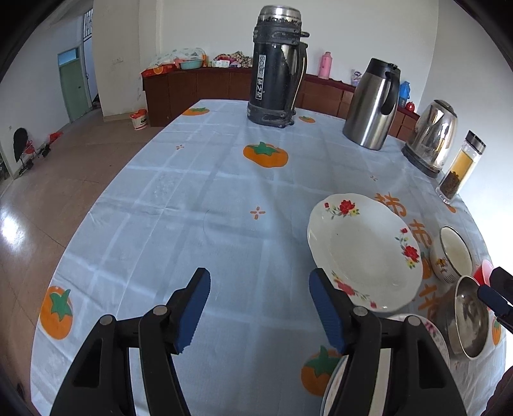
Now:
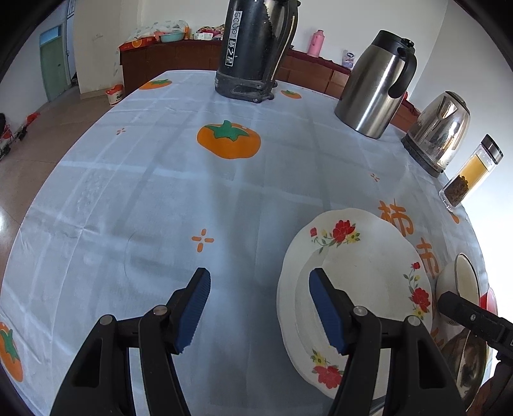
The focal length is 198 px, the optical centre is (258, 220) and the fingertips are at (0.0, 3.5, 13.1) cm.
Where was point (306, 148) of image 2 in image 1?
[320, 160]
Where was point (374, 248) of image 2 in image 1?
[370, 220]
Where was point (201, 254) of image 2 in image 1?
[257, 220]
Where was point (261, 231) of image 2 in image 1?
[294, 208]
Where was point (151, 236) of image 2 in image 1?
[221, 211]
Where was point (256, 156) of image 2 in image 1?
[286, 166]
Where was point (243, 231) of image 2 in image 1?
[282, 208]
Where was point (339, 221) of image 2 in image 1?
[343, 200]
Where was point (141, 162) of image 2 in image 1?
[205, 168]
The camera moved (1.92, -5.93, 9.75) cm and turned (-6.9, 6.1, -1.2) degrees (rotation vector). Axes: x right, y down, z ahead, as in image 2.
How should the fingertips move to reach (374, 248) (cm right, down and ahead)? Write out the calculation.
Match in image 1: (370, 220)
Lens distortion: too large to triangulate
Depth ≈ 18.1 cm
Right of the camera ≈ 12.1 cm
Down from the camera ≈ 3.0 cm
Offset = (right, down, depth) - fingertips = (12.1, 3.0, 18.1) - (0.0, 3.5, 13.1) = (12.1, -0.5, 5.0) cm
Between the fingers? no
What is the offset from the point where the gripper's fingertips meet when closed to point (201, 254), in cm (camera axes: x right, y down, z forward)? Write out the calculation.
Match in image 1: (257, 220)
Lens distortion: small
Corrected for the turn = (257, 220) rotated by (6.9, -6.1, 1.2) degrees = (236, 196)
Parallax in y = 196 - 254 = -58 px
Pixels from centre = 196 - 220 = -24 px
Depth = (focal length · move down - pixels from centre · move ahead) / parallax = (198 · (-5.93) - (-24) · 9.75) / (-58) = (-1174.14 - (-234)) / (-58) = -940.14 / (-58) = 16.2 cm
Right of the camera ≈ -4.8 cm
Down from the camera ≈ 2.9 cm
Offset = (right, down, depth) - fingertips = (-4.8, 2.9, 16.2) - (0.0, 3.5, 13.1) = (-4.8, -0.6, 3.1) cm
Between the fingers? no
